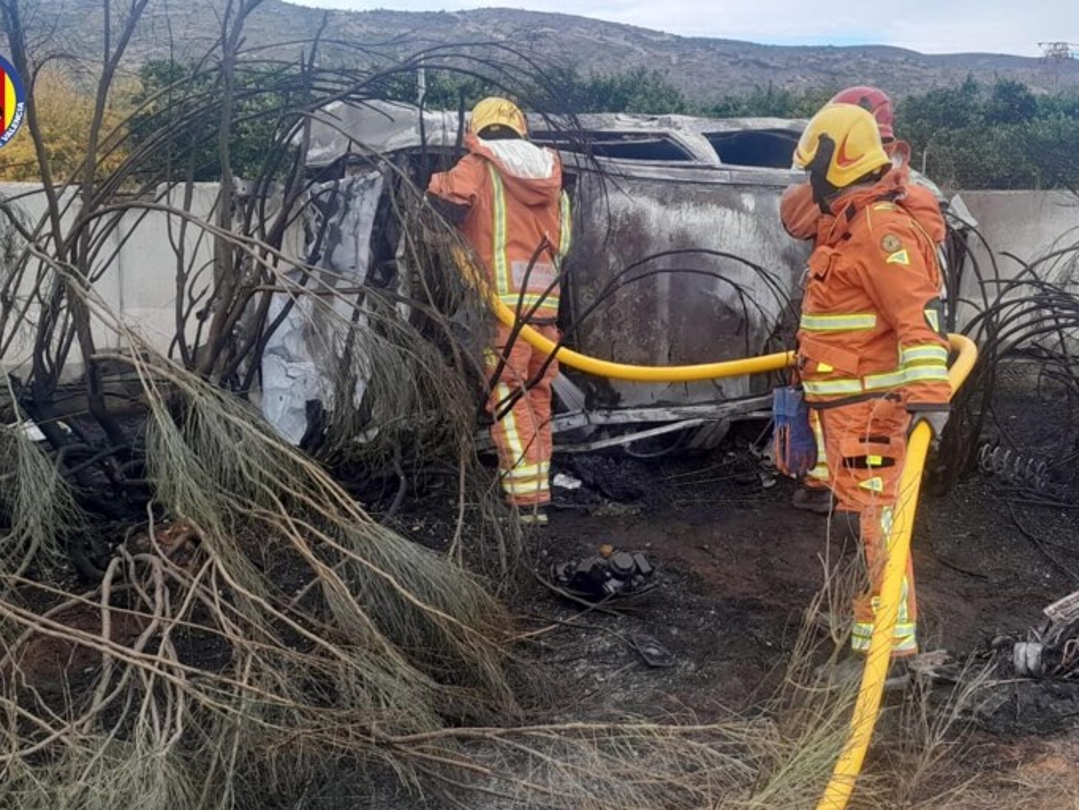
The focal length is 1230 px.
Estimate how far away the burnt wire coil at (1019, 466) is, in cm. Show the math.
Opposite edges: (979, 452), (1050, 481)
Real size ≈ 39.4 cm
Size in the image = √((1050 − 979)² + (481 − 452)²) = 77 px
Depth = focal length × real size ÷ size in the image = 1230 × 39.4 ÷ 77 = 629.4 cm
